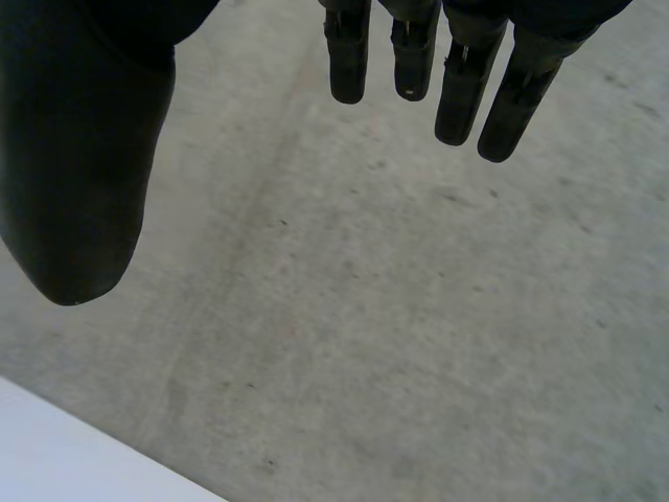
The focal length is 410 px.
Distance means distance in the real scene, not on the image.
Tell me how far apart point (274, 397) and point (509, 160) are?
52.3cm

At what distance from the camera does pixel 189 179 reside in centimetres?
70.6

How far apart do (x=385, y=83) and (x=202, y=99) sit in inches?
12.62

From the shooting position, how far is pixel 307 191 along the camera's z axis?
0.679m

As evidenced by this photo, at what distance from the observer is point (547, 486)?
575 mm

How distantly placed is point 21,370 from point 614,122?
1049mm

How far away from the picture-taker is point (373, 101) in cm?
68.9

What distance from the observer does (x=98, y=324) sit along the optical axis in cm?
68.6

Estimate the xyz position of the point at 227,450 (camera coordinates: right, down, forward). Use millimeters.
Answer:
(-160, 313, 633)

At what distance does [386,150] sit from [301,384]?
0.397 metres

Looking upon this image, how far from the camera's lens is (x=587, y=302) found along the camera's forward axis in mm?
605

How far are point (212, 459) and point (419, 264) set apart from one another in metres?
0.441

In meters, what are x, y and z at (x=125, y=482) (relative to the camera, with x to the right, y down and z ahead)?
(-0.286, 0.328, 0.569)

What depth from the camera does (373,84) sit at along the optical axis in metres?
0.693

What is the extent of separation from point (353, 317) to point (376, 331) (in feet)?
0.134

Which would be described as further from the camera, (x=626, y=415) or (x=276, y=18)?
(x=276, y=18)

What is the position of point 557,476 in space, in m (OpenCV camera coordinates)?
(0.321, 0.323, 0.576)

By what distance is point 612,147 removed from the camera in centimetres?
63.3

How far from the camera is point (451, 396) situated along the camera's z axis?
607mm
